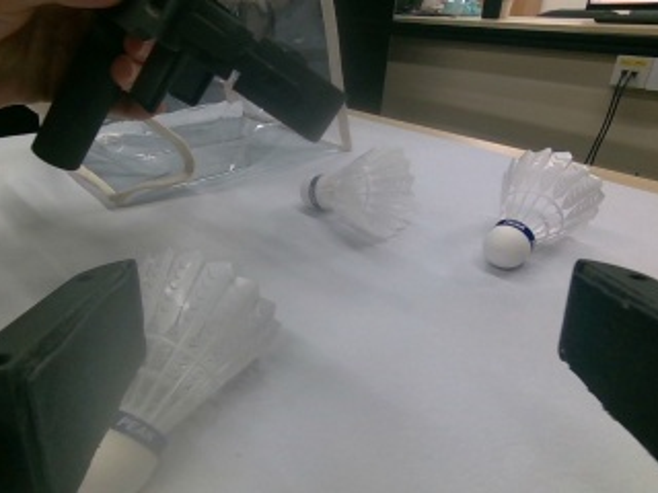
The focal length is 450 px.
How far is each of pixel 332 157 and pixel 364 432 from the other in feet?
1.048

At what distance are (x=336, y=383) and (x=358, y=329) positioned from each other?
0.037 m

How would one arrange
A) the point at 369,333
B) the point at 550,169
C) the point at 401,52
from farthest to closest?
the point at 401,52, the point at 550,169, the point at 369,333

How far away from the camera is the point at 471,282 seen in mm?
257

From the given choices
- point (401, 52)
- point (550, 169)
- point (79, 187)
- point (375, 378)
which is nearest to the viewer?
point (375, 378)

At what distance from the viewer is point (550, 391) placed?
188 mm

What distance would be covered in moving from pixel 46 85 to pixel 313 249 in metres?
0.176

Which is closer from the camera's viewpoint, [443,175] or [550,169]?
[550,169]

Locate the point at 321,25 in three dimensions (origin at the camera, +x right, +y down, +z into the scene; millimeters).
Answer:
(-7, -196, 394)

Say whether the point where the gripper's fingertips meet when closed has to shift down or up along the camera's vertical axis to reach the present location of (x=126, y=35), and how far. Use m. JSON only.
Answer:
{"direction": "up", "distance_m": 0.109}

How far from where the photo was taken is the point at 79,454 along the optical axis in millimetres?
62

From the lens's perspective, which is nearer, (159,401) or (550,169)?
(159,401)

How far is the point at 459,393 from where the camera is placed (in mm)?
186

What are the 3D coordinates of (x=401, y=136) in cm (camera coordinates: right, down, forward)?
(8.2, -12.4, 50.8)

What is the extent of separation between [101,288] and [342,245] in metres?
0.229

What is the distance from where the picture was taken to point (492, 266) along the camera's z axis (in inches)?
10.72

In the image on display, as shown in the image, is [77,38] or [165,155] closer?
[77,38]

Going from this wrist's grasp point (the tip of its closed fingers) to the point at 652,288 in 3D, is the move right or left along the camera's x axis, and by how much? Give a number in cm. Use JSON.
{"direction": "right", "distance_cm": 5.4}

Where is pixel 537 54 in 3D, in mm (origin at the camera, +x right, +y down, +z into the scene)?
(664, -614, 1442)

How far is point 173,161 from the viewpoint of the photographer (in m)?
0.410

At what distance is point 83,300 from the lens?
64mm

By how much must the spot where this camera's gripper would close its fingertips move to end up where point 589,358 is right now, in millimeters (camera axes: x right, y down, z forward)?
(47, 16, -22)

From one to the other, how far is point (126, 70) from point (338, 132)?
10.61 inches

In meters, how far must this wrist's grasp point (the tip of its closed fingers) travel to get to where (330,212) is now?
0.224

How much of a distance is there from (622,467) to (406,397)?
7.6cm

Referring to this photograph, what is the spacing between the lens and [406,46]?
1.775m

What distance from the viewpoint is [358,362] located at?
7.87 inches
